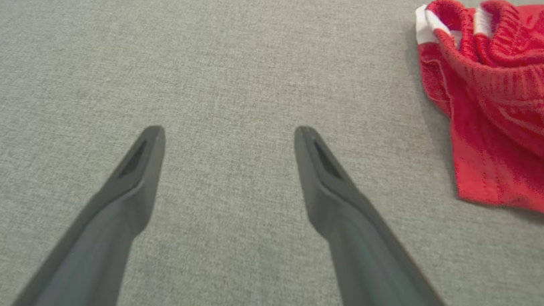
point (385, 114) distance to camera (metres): 0.194
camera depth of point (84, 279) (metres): 0.061
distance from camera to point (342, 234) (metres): 0.083
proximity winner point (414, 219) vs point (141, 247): point (141, 247)
